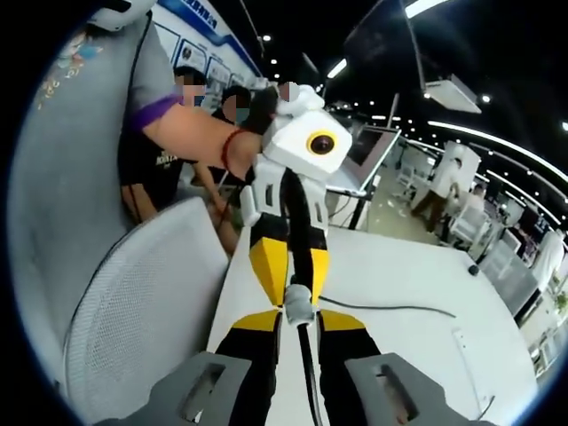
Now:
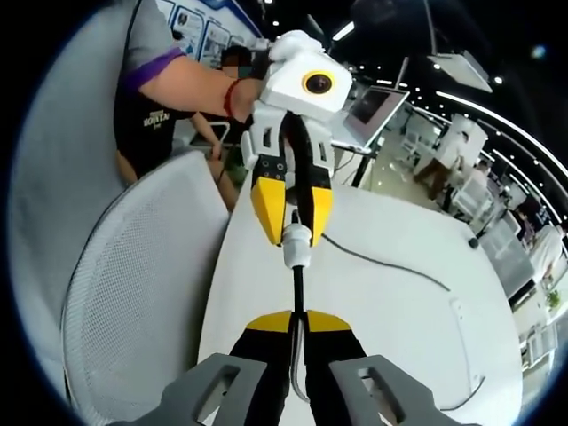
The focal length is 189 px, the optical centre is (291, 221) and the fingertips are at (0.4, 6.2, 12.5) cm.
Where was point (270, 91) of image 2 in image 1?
[274, 146]
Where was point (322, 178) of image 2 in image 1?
[319, 240]
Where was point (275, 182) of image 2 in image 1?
[278, 242]
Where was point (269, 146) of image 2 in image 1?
[271, 205]
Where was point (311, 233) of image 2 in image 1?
[310, 293]
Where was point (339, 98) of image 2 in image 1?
[339, 157]
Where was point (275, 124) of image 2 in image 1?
[276, 181]
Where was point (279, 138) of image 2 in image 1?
[279, 196]
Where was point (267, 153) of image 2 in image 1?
[269, 211]
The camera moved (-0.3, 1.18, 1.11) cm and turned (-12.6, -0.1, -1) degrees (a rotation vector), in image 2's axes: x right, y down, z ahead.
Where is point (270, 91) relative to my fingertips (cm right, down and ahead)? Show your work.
Same point in image 1: (274, 146)
Lens distortion: too large to triangulate
Depth ~ 13.2 cm
Right of the camera ~ -1.8 cm
Down from the camera ~ -11.0 cm
From the fingertips = (right, down, depth) - fingertips = (-1.8, -11.0, 13.2) - (0.4, 6.2, 12.5) = (-2.2, -17.2, 0.7) cm
If I closed now, would that point be between the fingertips? no
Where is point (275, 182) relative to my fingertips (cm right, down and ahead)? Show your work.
Same point in image 1: (278, 242)
Lens distortion: small
Without the rotation = (278, 242) rotated by (12.6, 0.1, 1) degrees = (278, 200)
Parallax in y = 200 - 182 = 18 px
Pixels from centre = 200 - 221 = -21 px
Depth = (focal length * move down - pixels from centre * move ahead) / parallax = (189 * 1.18 - (-21) * 1.11) / 18 = (223.02 - (-23.31)) / 18 = 246.33 / 18 = 13.7 cm
Right of the camera = (x - centre x) * depth / focal length = (275 - 291) * 13.7 / 189 = -1.2 cm
Down from the camera = (y - centre y) * depth / focal length = (182 - 221) * 13.7 / 189 = -2.8 cm
From the fingertips = (right, down, depth) - fingertips = (-1.2, -2.8, 13.7) - (0.4, 6.2, 12.5) = (-1.6, -9.0, 1.2) cm
If I closed now, would that point be between the fingertips? no
